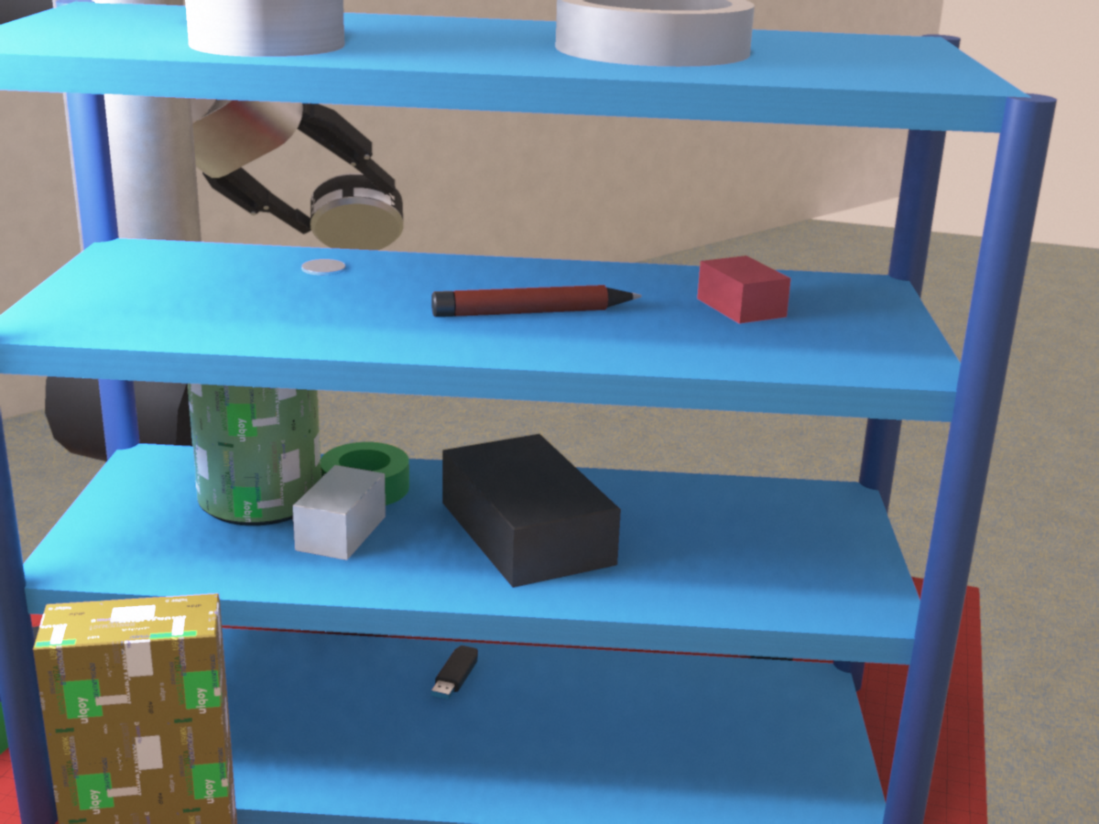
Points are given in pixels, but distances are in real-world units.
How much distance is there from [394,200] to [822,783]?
66.3 centimetres

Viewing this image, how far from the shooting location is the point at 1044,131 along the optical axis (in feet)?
1.894

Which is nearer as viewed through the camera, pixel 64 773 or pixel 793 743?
pixel 64 773

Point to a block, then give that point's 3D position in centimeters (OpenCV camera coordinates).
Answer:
(339, 512), at (-11.7, 5.6, 73.8)

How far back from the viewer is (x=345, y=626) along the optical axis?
0.710 metres

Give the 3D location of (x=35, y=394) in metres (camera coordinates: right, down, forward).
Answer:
(-1.311, -0.046, 3.392)

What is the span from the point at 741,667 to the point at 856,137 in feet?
15.689

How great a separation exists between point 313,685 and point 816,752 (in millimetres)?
326

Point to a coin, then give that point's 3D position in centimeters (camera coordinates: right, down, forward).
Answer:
(323, 266), at (-13.2, -8.5, 77.5)

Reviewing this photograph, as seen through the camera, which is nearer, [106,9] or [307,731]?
[106,9]

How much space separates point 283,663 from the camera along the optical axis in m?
0.896

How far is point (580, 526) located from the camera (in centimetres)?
73.0

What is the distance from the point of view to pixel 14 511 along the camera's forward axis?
69.3cm

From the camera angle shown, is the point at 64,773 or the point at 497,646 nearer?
the point at 64,773

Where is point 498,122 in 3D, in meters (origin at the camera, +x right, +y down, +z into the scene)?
(-0.157, -0.896, 4.114)

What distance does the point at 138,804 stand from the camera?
0.672 m

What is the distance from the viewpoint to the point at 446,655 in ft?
2.989

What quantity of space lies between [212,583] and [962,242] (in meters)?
4.791

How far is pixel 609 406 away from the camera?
3556mm
